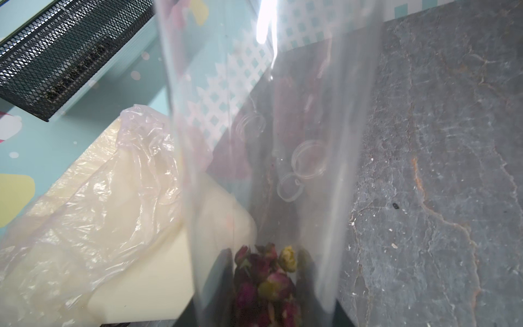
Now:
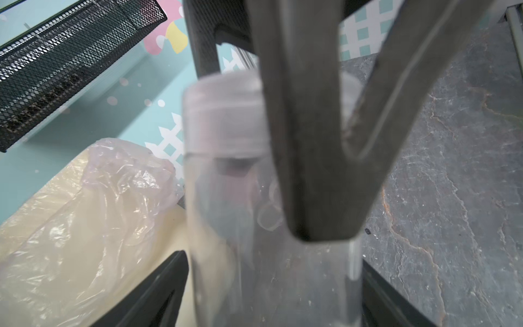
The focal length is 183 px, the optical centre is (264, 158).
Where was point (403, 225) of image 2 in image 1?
[437, 200]
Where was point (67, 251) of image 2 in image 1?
[110, 205]
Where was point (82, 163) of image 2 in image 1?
[114, 133]
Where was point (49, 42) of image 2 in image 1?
[75, 15]
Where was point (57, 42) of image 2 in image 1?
[82, 15]
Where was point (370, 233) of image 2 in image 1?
[398, 208]
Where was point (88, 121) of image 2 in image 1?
[115, 95]
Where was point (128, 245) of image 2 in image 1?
[162, 204]
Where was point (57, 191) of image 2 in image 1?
[95, 159]
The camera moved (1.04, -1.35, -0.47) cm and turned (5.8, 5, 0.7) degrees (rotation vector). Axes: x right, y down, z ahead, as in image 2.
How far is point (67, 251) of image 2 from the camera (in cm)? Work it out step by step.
In image 1: (110, 205)
Lens distortion: small, but non-square pixels can throw off triangulation
Depth ~ 13.4 cm
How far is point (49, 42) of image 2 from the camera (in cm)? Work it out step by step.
In image 1: (75, 15)
Lens distortion: small, but non-square pixels can throw off triangulation
Depth ~ 37.1 cm
